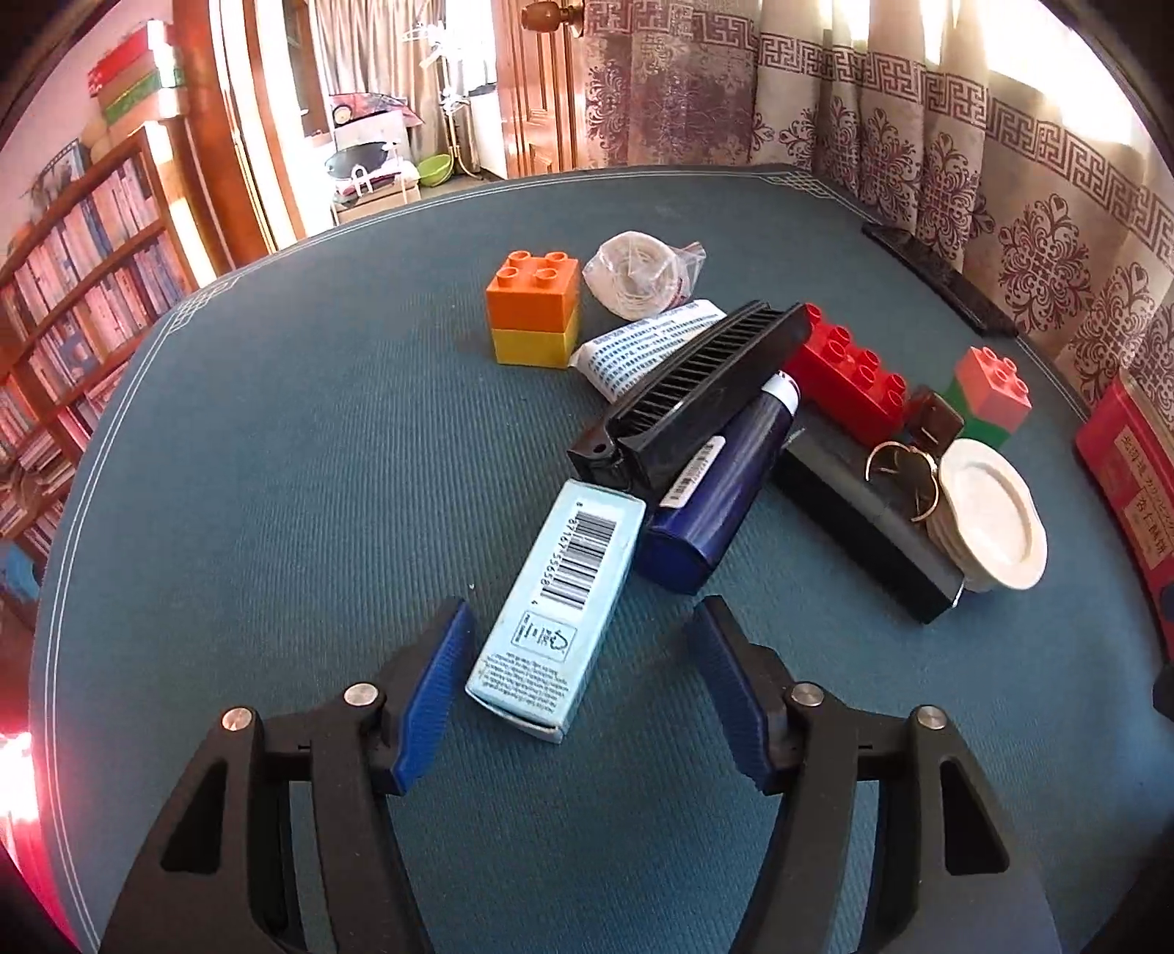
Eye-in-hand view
Turn the photo upside down with a half-turn. Is the orange-and-yellow brick near <534, 316> then to the right or left of the dark-blue tube?
Answer:
right
Would pushing the dark-blue tube toward the orange-and-yellow brick near <534, 316> send it rightward in this image?
Answer:
no
Suppose someone pokes the red brick near <852, 375> so it slides right in the picture; does it go away from the centre or toward the centre of the frame?
Answer:
away from the centre
